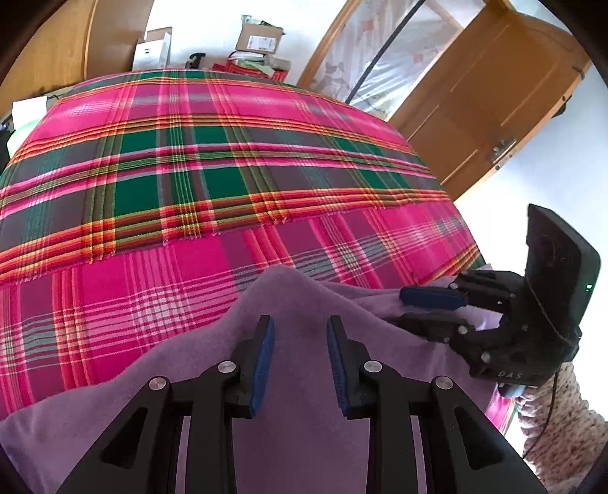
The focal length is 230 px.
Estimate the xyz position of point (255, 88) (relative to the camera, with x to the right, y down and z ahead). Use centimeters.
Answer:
(-8.0, -29.3, 31.5)

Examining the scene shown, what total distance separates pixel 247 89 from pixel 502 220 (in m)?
1.332

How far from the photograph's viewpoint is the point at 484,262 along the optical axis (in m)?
0.374

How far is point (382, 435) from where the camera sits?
0.048 m

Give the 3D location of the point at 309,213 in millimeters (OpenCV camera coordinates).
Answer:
(5, -43, 212)

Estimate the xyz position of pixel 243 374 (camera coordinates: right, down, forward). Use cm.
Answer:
(-2.1, 3.9, 7.2)

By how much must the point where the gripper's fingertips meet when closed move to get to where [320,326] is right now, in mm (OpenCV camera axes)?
(11, 5, 6)

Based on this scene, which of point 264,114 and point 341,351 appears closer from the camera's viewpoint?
point 341,351

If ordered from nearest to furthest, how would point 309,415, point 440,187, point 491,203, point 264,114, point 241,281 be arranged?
point 309,415, point 241,281, point 264,114, point 440,187, point 491,203

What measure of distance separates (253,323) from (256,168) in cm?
15.3

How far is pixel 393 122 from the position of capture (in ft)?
4.976

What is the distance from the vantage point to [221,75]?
0.988 ft

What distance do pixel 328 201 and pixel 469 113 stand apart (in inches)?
50.94

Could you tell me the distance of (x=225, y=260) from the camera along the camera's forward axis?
15.6cm

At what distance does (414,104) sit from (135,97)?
1.766 meters

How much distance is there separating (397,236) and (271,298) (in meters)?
0.185

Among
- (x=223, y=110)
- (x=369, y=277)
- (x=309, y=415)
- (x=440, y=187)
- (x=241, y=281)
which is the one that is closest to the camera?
(x=309, y=415)

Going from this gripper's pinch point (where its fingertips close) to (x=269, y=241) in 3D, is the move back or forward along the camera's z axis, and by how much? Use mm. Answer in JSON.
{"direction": "forward", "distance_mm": 49}

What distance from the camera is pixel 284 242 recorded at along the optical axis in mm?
185

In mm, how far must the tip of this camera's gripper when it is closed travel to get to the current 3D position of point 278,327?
14

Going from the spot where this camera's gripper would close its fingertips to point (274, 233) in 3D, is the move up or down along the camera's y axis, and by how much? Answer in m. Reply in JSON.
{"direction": "up", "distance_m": 0.057}

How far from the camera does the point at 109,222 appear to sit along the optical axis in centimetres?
12.6

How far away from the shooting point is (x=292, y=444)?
103mm

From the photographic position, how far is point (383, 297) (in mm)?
177

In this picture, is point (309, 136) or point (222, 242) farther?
point (309, 136)

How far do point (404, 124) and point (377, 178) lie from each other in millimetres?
1519
